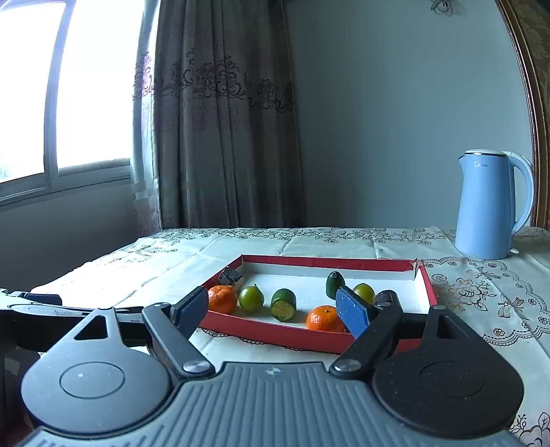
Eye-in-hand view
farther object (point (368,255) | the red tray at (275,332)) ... point (368,255)
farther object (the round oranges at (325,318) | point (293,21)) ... point (293,21)
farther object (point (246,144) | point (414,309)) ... point (246,144)
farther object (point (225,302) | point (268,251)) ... point (268,251)
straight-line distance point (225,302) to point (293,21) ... 1654mm
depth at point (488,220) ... 397mm
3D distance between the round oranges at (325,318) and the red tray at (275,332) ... 55mm
